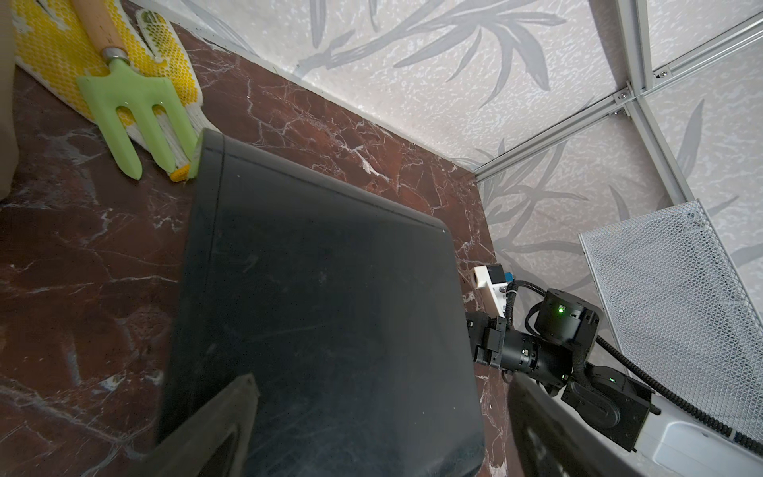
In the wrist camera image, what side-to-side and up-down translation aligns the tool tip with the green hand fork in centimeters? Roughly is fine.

24cm left and 9cm up

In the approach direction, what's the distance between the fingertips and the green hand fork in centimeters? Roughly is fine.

22cm

